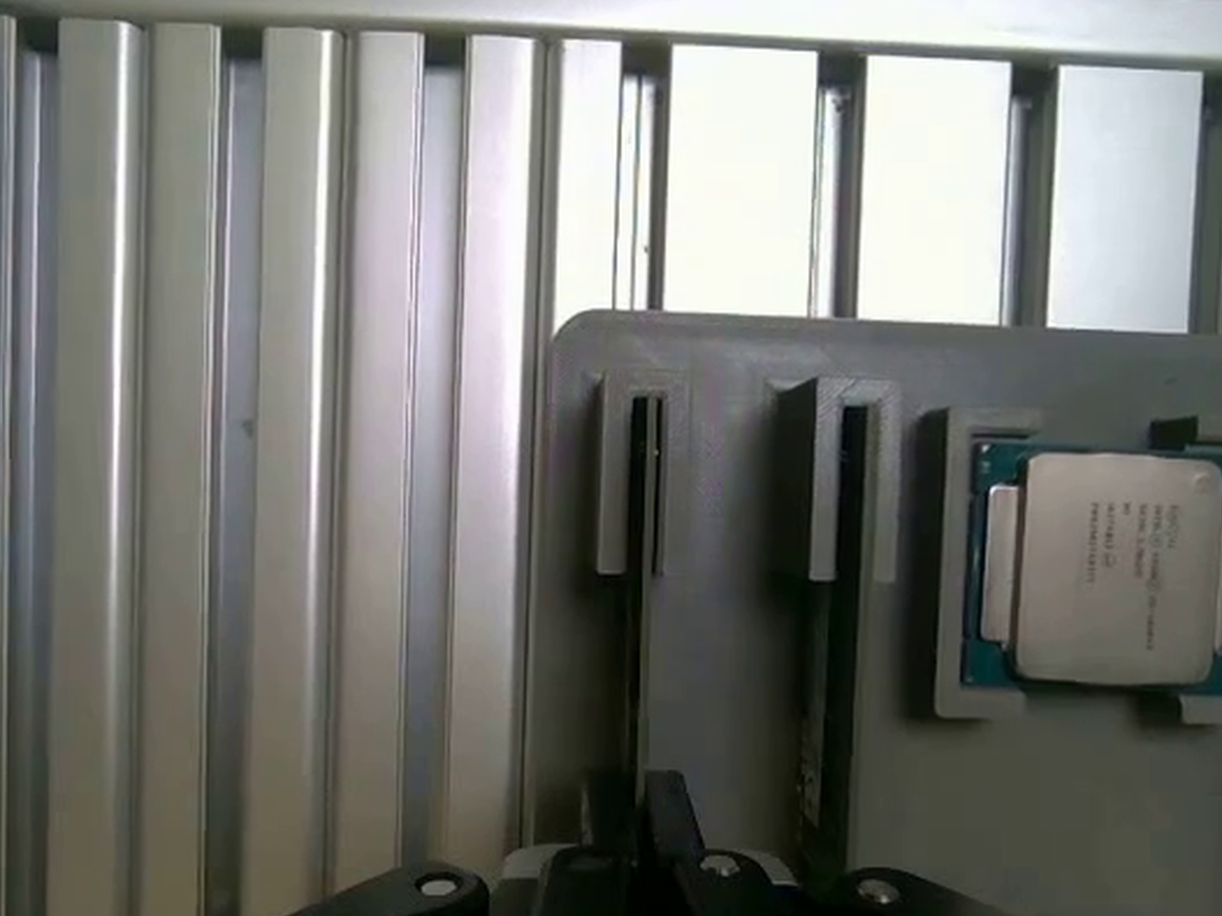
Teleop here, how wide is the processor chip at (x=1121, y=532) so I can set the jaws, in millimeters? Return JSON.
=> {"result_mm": 38}
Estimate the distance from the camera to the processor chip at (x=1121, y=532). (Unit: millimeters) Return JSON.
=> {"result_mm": 164}
